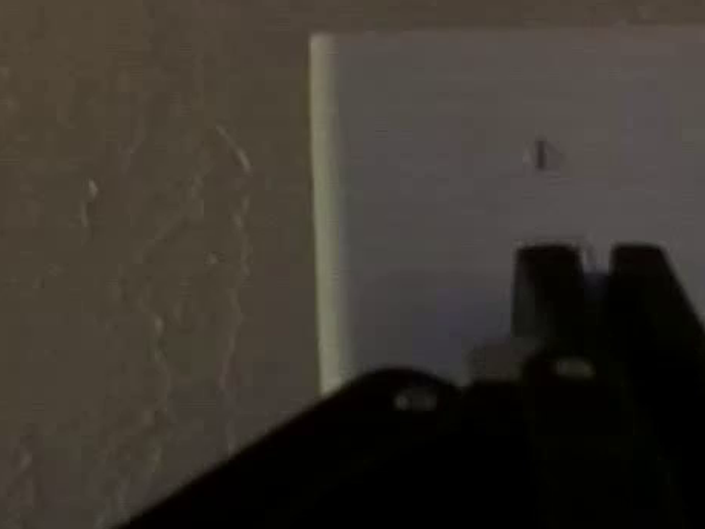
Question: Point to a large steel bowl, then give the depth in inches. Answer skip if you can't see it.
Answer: skip

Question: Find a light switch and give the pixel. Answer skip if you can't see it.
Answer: (543,187)

